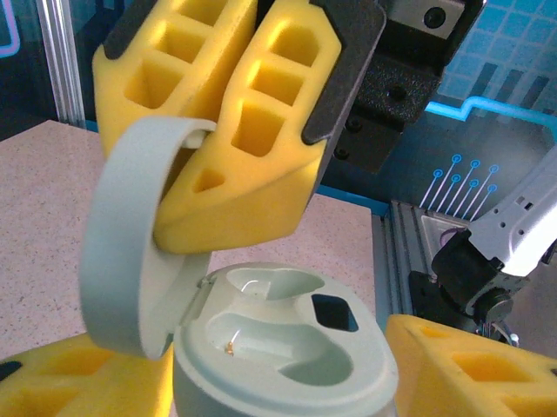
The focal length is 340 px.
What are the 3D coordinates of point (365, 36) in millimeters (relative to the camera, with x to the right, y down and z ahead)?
(20, -38, 75)

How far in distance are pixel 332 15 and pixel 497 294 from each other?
0.381 meters

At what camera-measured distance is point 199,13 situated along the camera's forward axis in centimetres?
8.4

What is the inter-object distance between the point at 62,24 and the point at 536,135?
90.0 centimetres

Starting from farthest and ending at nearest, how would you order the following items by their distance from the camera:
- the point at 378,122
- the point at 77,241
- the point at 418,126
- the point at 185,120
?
the point at 418,126, the point at 77,241, the point at 378,122, the point at 185,120

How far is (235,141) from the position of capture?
73 millimetres

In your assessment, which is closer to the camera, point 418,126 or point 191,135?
point 191,135

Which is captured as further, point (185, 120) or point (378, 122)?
point (378, 122)

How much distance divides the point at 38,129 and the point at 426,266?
78.0 cm

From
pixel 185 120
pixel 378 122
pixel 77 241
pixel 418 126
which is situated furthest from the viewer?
pixel 418 126

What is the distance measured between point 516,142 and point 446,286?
38.3cm

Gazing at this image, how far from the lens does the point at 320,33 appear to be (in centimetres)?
7.6

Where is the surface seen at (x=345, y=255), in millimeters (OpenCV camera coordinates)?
(110, 78, 550)

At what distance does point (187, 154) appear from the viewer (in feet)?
0.232

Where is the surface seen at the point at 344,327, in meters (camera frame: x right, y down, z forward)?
(0.014, 0.025, 0.070)

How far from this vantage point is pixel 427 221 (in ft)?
2.218

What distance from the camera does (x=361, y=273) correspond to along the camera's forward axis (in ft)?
1.717

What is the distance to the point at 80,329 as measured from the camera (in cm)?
36.6

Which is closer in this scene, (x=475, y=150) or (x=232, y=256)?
(x=232, y=256)

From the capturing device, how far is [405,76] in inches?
4.20

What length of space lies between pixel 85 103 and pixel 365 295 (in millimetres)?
706

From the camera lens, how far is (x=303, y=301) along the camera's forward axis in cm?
7.5

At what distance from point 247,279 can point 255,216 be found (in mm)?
23
